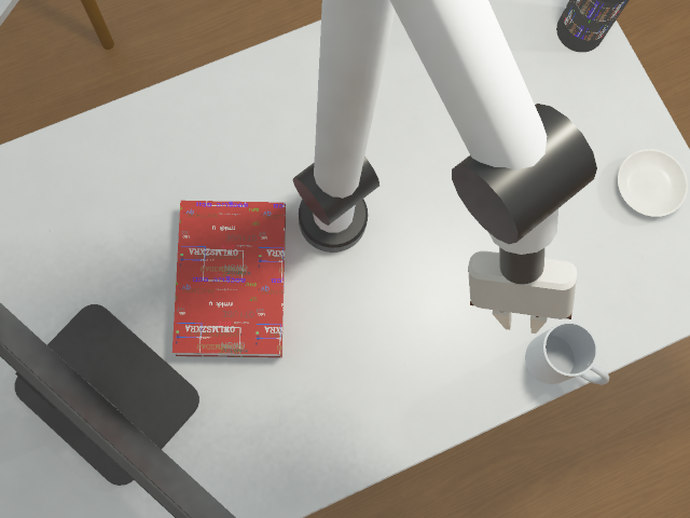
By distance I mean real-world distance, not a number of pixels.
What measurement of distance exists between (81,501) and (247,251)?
0.410m

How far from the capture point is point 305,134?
1360mm

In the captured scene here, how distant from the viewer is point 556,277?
2.657 ft

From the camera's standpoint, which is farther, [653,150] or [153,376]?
[653,150]

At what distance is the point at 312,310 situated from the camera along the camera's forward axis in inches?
51.01

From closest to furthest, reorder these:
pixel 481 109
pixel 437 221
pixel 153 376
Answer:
pixel 481 109 < pixel 153 376 < pixel 437 221

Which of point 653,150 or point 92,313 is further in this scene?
point 653,150

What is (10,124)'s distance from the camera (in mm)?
2006

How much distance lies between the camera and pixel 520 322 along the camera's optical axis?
1.304 m

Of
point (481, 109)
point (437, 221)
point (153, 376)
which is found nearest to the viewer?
point (481, 109)

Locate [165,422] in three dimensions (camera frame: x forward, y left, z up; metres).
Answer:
(1.239, 0.249, -0.227)

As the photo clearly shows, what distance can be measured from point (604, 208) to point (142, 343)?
71.1cm

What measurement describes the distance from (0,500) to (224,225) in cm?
48.4

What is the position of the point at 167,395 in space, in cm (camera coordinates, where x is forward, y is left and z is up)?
(124.8, 24.8, -19.1)

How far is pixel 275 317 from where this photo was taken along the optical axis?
49.39 inches

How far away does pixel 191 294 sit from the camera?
125.8cm

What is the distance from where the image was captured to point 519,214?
67.3cm

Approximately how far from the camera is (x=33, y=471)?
4.024 feet

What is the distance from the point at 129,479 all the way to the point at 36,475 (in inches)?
5.13

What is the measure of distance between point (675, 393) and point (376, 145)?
0.983 metres

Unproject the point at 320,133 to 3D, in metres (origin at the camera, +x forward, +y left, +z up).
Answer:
(0.948, 0.026, 0.133)

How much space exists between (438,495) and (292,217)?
806 millimetres

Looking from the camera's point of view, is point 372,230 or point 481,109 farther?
point 372,230
